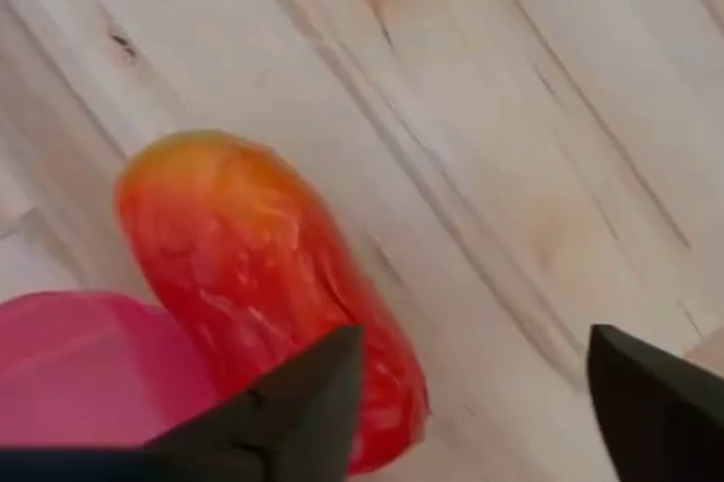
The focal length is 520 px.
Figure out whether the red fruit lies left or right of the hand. left
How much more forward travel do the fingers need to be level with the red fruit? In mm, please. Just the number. 27
